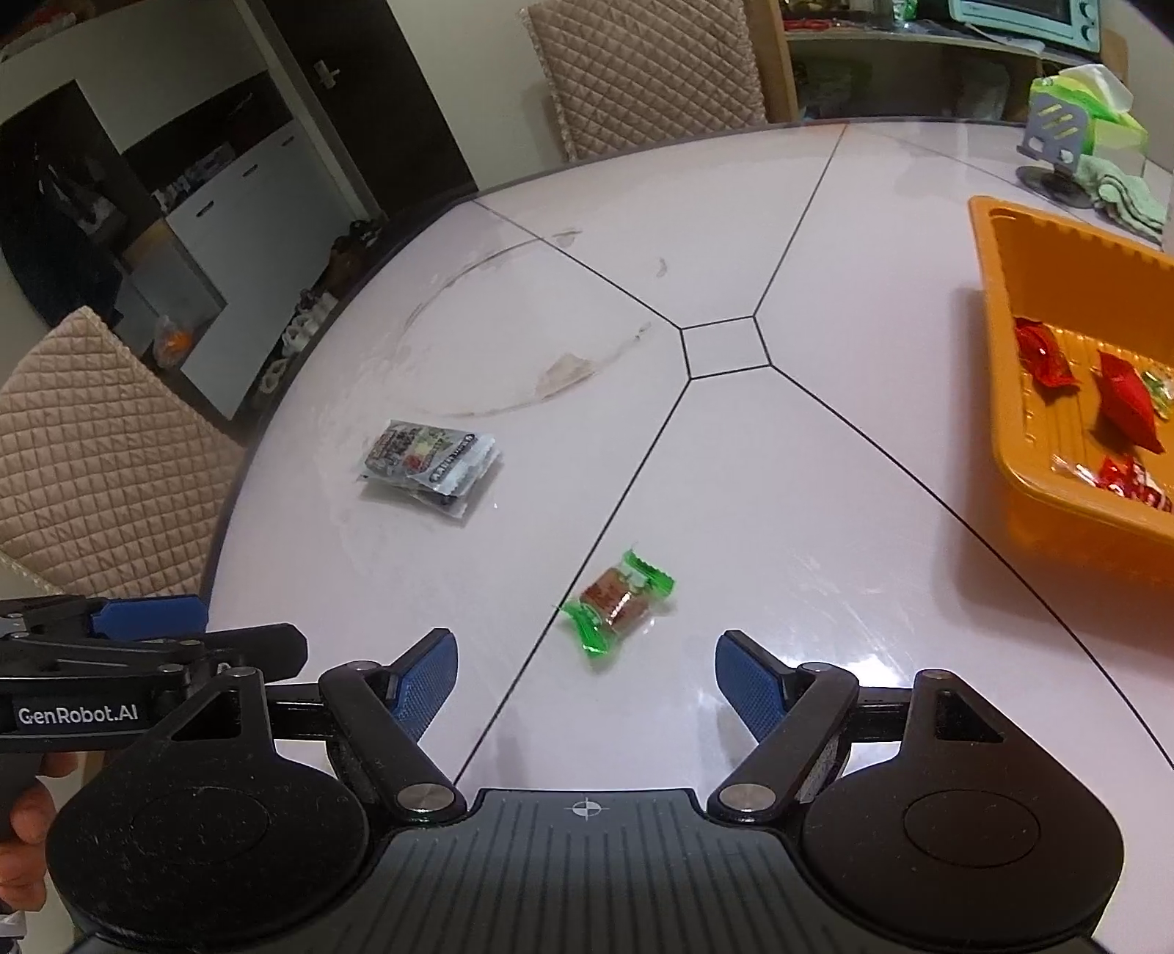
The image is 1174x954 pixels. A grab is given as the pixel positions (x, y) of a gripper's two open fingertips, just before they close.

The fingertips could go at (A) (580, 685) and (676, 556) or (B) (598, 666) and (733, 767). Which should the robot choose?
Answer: A

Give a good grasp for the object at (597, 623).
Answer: [[582, 580], [655, 643]]

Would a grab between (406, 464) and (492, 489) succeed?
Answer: No

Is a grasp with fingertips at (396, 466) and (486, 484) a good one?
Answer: No

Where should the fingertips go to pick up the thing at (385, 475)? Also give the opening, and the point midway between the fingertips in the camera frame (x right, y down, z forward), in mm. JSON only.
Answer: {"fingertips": [[409, 527], [464, 426]], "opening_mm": 69, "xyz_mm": [-82, -18, 296]}

